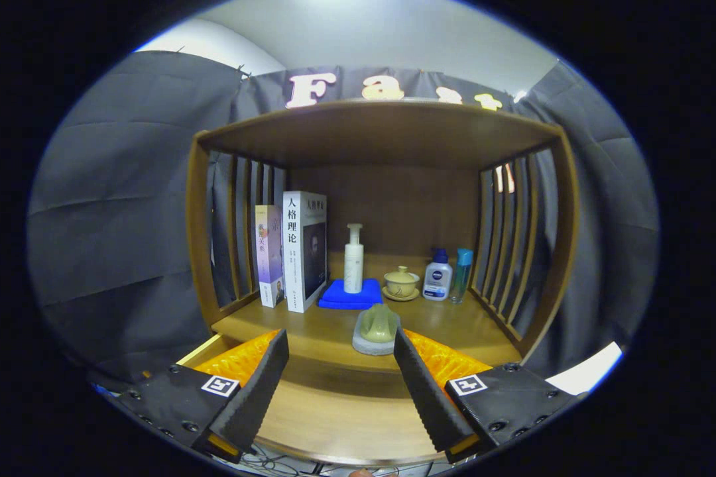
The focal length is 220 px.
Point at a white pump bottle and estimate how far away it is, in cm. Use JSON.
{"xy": [353, 259], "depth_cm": 49.0}
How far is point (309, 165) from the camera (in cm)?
52.8
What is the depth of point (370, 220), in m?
0.559
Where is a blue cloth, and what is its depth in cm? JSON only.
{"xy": [341, 300], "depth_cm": 44.2}
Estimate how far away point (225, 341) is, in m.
0.323
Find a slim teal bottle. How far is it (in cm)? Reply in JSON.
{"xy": [465, 254], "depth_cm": 41.0}
